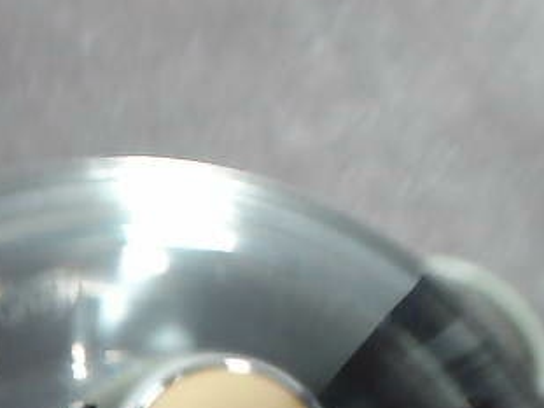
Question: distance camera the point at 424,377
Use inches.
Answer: 10.3in

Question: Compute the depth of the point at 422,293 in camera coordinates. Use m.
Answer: 0.262m

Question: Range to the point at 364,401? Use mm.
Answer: 278mm

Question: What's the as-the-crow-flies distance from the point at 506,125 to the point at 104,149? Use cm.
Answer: 27.8cm

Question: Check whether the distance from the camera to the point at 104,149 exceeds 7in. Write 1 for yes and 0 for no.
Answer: 1

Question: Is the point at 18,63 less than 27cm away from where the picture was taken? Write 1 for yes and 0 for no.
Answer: 0

